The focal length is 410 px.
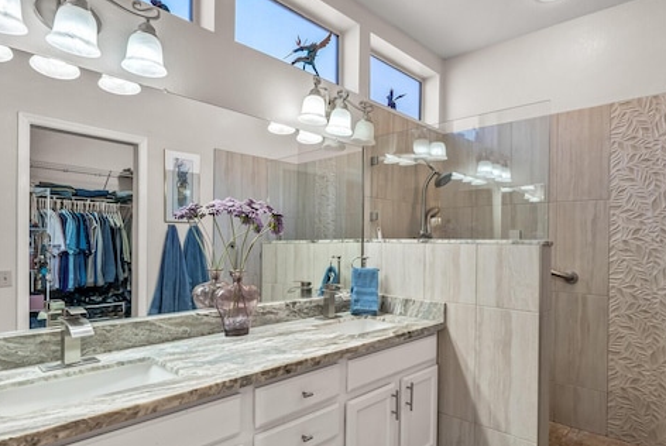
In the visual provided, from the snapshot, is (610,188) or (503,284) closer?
(503,284)

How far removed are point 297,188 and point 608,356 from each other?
7.44 ft

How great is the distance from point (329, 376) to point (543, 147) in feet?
5.62

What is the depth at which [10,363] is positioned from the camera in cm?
137

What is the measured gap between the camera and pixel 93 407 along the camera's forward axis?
3.47 ft

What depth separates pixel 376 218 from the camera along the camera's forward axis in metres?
2.75

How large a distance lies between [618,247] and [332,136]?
1.95 m

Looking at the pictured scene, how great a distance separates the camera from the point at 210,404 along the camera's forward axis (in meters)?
1.25

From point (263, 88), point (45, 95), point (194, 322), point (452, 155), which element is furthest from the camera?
point (452, 155)

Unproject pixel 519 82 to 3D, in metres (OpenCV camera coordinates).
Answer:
(1.42, -1.05, 3.16)

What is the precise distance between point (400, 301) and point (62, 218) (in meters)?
1.72

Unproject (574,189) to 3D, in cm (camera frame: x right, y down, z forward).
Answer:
(165, -22, 278)

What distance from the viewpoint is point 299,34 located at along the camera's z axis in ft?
8.51

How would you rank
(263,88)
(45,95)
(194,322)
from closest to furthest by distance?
1. (45,95)
2. (194,322)
3. (263,88)

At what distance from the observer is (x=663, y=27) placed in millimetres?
2549

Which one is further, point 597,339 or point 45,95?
point 597,339

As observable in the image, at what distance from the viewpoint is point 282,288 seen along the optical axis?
7.31ft

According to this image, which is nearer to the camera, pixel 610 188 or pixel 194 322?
pixel 194 322

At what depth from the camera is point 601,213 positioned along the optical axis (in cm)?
265

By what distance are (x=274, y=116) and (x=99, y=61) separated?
852 millimetres

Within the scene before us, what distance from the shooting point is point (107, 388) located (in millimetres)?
1403

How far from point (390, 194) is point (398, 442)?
5.04 feet

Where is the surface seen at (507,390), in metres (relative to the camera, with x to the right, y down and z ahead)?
(0.87, 0.84, 1.98)
